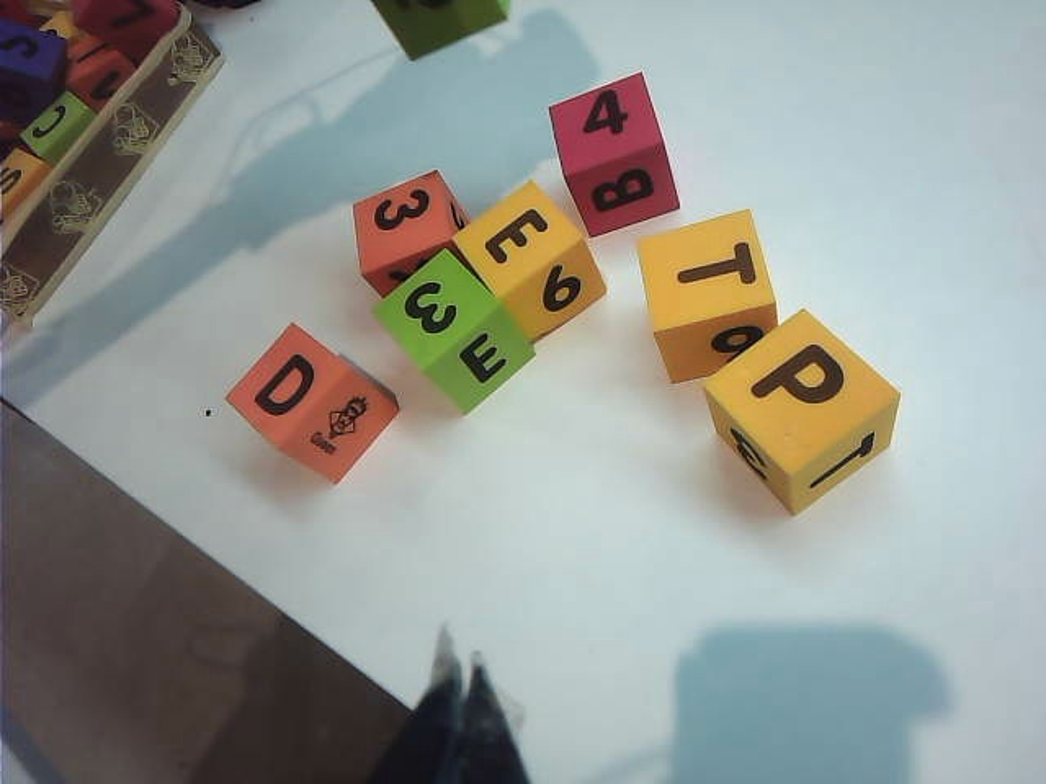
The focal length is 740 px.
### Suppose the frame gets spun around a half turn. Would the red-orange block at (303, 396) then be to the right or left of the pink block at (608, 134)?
right

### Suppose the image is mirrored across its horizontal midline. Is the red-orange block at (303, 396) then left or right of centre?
left

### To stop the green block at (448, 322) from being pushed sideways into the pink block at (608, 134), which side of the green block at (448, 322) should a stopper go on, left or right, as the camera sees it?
right

